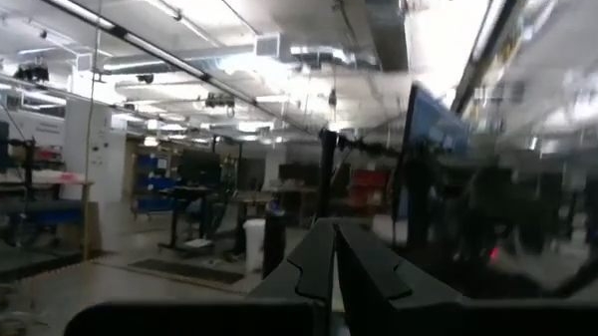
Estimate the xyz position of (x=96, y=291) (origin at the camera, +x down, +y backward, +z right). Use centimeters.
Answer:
(116.2, -301.4, -190.3)

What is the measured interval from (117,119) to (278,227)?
418.2cm

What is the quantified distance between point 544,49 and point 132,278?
473.6cm

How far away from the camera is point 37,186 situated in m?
3.484

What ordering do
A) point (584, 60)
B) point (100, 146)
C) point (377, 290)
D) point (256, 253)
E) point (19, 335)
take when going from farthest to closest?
point (100, 146) > point (256, 253) > point (584, 60) > point (19, 335) > point (377, 290)

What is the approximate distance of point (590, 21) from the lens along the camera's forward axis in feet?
8.534

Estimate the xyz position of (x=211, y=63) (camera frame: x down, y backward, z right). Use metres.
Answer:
(-1.369, -4.276, -1.140)

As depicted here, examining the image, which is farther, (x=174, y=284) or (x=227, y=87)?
(x=227, y=87)

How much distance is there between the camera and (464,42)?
3.820m

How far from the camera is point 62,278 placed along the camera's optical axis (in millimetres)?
3281

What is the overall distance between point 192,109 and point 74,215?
2.547m

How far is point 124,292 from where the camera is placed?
302.6cm

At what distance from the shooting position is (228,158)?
5.610 meters

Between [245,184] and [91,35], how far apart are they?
3002 mm

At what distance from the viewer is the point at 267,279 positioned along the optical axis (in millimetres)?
65

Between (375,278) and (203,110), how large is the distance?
5897mm

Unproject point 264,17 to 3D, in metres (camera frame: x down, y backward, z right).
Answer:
(-1.693, -3.668, -0.384)

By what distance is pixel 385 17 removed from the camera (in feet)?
10.786

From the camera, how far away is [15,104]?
461.8cm

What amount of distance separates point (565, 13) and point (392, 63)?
172.8 cm

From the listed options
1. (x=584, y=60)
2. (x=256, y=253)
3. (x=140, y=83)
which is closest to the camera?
(x=584, y=60)

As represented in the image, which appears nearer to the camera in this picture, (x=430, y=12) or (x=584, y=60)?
(x=584, y=60)
